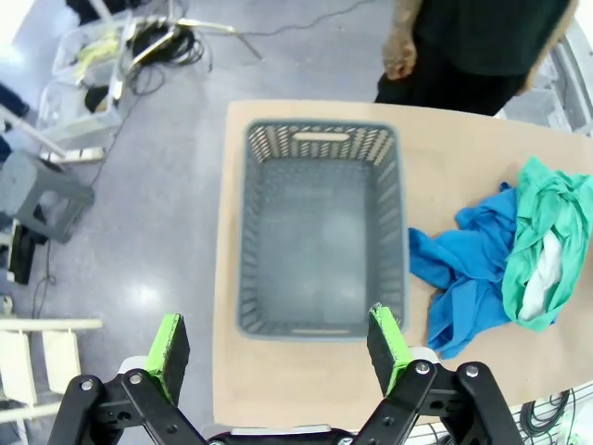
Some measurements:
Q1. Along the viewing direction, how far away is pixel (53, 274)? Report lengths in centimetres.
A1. The camera is 139.5 cm from pixel (53, 274).

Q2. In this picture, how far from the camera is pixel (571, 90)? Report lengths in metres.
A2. The camera is 1.631 m from pixel (571, 90).

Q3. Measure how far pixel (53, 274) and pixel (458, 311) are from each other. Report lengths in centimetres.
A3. approx 176.9 cm

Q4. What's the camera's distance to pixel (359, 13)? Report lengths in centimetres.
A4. Roughly 168.7 cm.

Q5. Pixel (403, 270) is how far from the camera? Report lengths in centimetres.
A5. I'd estimate 42.4 cm.

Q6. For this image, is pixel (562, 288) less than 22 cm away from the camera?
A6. No

